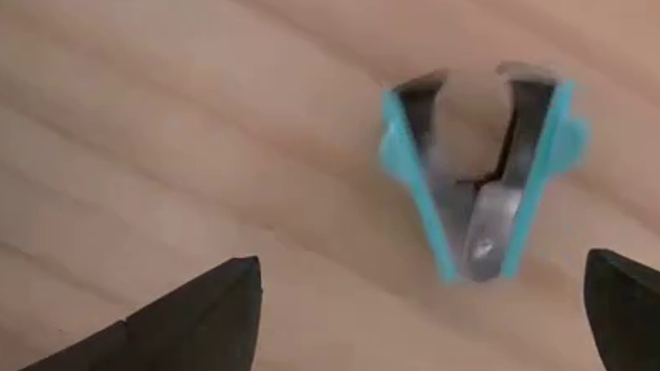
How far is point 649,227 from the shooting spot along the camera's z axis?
0.14 meters

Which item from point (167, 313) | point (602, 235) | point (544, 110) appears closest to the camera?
point (167, 313)

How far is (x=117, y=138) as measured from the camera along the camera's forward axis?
15.7 centimetres

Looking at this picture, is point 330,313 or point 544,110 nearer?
point 544,110

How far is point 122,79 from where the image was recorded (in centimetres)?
15.5

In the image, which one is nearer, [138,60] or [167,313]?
[167,313]

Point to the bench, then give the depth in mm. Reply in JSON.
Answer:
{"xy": [182, 77], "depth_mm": 153}

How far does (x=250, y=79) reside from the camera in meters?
0.15

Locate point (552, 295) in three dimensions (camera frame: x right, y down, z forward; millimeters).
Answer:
(63, 31, 146)

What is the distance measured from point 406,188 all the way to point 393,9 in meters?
0.05

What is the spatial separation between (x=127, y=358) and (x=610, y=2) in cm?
13.8

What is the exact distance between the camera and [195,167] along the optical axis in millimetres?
155

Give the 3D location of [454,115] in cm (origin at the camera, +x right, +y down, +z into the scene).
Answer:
(3.4, -1.9, 14.4)

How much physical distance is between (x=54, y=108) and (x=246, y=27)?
0.06 metres

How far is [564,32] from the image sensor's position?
0.14 meters

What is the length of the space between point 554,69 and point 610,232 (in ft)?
0.15

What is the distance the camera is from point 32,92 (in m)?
0.16

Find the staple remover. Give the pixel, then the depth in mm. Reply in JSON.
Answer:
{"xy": [484, 183], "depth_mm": 132}

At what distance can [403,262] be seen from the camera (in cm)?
15.0
